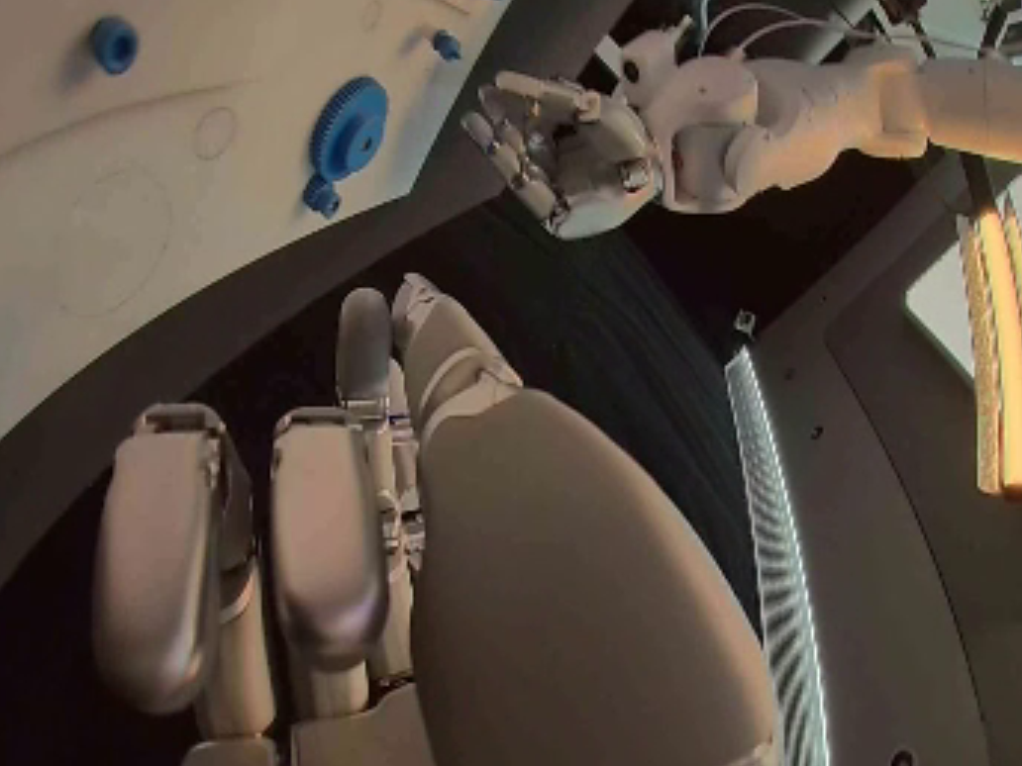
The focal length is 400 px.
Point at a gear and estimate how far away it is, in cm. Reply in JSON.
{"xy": [352, 123], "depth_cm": 20.7}
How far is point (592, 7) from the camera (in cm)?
41.1
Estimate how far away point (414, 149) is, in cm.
33.5
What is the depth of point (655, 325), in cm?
213.3
